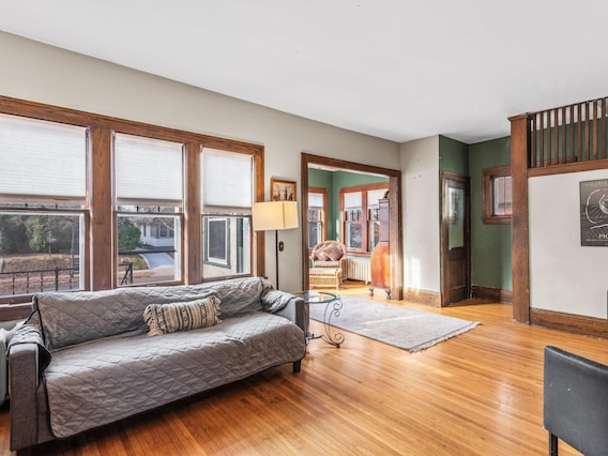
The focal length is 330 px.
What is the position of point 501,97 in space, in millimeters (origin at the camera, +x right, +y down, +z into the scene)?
(2431, -1600, 4054)

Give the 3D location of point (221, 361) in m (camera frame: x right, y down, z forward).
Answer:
(-0.64, 1.03, 2.55)

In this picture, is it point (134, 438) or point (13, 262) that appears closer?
point (134, 438)

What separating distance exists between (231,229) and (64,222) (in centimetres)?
169

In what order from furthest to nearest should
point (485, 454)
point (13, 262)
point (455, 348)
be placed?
point (455, 348)
point (13, 262)
point (485, 454)

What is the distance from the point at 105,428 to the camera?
2.28 meters

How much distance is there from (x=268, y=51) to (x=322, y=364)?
3.01 meters

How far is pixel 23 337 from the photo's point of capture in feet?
6.88

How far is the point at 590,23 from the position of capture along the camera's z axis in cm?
253

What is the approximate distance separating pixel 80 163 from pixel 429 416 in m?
3.58

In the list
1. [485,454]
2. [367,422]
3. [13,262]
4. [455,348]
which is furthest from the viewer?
[455,348]

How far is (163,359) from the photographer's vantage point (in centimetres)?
232

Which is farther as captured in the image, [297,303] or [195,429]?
[297,303]

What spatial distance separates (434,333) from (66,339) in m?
3.84

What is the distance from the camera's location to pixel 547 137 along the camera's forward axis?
5084mm

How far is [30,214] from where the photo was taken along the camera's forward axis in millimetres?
2832

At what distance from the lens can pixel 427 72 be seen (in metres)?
3.36

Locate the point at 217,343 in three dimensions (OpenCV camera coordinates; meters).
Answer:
(-0.67, 0.90, 2.60)

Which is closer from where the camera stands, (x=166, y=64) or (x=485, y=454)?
(x=485, y=454)

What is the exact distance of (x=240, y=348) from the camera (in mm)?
2673

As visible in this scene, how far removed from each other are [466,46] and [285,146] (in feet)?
7.68

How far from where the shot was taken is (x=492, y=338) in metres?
4.01

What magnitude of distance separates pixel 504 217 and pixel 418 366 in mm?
3863
